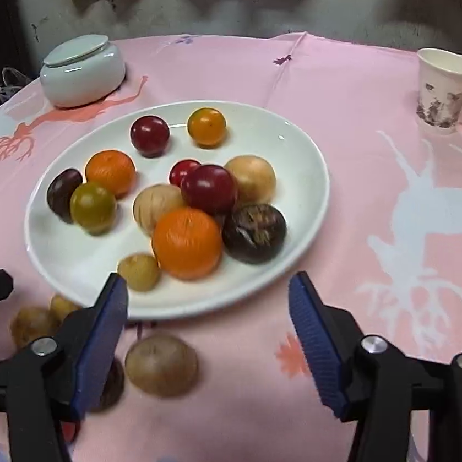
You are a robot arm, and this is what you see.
Q1. Considering the location of the round brown fruit at (255, 230), what displacement along the camera's left/right, up/down and forward/back would the large orange mandarin at (188, 245) need to reach it?
(A) 44 millimeters right, 8 millimeters up, 11 millimeters forward
(B) 44 millimeters left, 8 millimeters up, 11 millimeters forward
A1. A

Q2. Which side of the image would the round brown fruit at (255, 230) move toward on its way to the tan round fruit at (157, 200), the left or the right?
(A) left
(B) right
A2. A

Q3. If the white plate at (75, 260) stays put, which way does the tan round fruit at (157, 200) go to reach it, right or left?
(A) left
(B) right
A3. A

Q4. width of the large orange mandarin more than 20 millimeters?
(A) No
(B) Yes
A4. B

